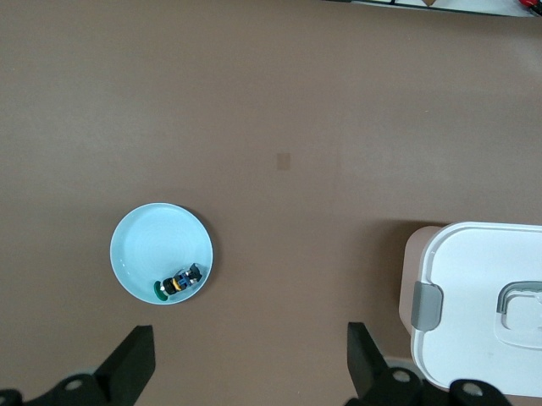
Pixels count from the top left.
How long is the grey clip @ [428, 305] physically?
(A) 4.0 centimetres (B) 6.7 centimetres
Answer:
(B) 6.7 centimetres
